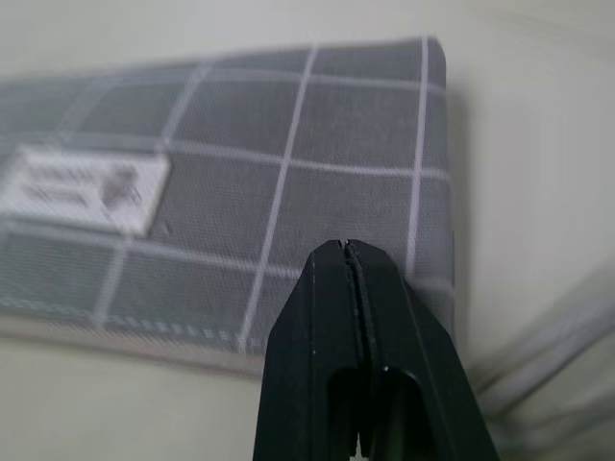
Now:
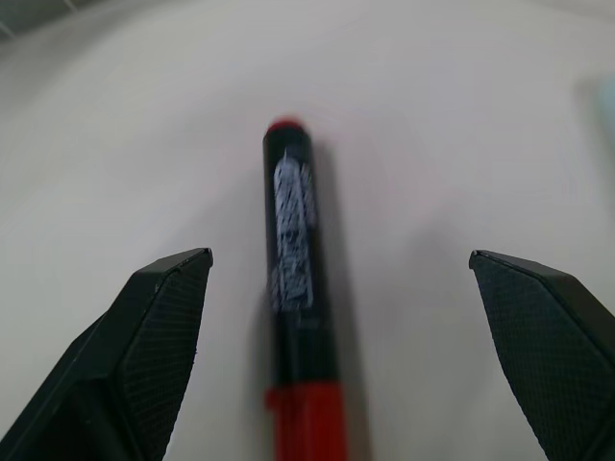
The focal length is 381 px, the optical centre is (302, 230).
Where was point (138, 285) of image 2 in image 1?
on the gripper
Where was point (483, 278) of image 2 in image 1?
on the gripper
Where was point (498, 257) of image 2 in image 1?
on the gripper
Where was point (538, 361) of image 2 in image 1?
on the gripper
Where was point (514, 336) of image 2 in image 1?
on the gripper
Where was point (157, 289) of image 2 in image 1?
on the gripper
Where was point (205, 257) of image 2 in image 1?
on the gripper
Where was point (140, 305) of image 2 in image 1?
on the gripper
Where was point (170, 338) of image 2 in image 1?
on the gripper
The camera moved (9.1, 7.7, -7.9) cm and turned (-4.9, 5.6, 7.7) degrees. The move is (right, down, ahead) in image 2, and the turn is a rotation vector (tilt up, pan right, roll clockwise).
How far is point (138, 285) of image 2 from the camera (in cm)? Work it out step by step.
Same point in image 1: it moves with the camera, so can't triangulate
Depth by eye ≈ 7.0 cm
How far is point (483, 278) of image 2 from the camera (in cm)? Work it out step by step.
Same point in image 1: it moves with the camera, so can't triangulate
Depth by eye ≈ 9.2 cm
